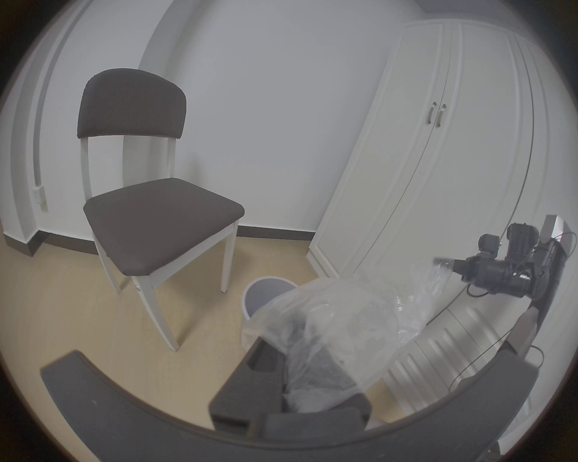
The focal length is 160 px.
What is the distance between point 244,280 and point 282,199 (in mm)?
585

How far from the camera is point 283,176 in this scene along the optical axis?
0.96 m

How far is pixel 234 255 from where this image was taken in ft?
2.99

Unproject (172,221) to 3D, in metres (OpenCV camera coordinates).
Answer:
(-0.263, -0.022, 0.302)

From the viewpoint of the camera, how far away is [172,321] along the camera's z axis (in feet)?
1.52

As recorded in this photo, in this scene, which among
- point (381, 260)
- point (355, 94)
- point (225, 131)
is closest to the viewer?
point (381, 260)

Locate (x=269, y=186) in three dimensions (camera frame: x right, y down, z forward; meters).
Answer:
(-0.122, -0.285, 0.970)

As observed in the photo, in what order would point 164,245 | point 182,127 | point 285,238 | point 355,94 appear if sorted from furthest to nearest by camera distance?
point 285,238 → point 355,94 → point 182,127 → point 164,245

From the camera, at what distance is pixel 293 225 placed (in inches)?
48.10

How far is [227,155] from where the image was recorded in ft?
2.52

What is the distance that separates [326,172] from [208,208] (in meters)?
0.89

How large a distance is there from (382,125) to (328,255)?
2.563 feet

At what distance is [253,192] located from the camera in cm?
95.4

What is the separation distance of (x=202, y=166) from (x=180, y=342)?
0.83 meters

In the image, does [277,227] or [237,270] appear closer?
[237,270]

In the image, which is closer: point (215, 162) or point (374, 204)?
point (374, 204)

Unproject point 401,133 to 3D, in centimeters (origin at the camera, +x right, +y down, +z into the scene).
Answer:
(50.7, -44.0, 52.9)

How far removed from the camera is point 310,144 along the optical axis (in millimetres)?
899

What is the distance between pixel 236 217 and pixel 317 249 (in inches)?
27.13

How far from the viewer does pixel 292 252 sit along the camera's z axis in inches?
45.09

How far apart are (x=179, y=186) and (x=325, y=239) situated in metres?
0.82

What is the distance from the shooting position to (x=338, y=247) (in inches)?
33.82

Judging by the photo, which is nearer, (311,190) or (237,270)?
(237,270)
